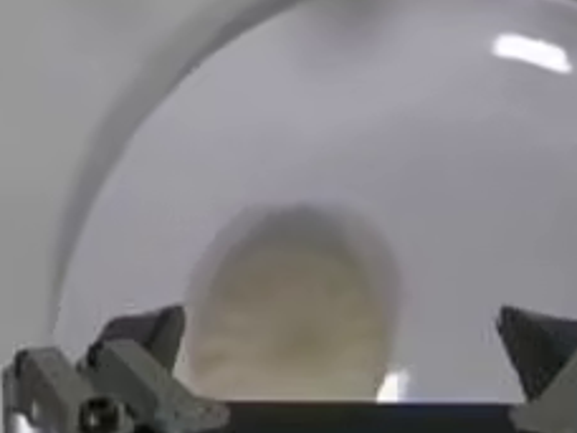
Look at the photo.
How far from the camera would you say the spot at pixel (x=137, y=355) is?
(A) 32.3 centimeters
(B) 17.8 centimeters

B

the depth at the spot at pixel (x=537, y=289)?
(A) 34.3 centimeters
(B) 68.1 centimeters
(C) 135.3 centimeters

A

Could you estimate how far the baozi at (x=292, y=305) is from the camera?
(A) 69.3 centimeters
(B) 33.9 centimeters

B

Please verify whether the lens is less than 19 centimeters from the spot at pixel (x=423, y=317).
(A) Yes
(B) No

B

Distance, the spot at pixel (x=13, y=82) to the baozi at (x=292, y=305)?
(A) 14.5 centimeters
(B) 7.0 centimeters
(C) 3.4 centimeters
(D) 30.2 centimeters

A

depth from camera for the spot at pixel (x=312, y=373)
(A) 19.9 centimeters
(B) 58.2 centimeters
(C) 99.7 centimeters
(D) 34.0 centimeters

D

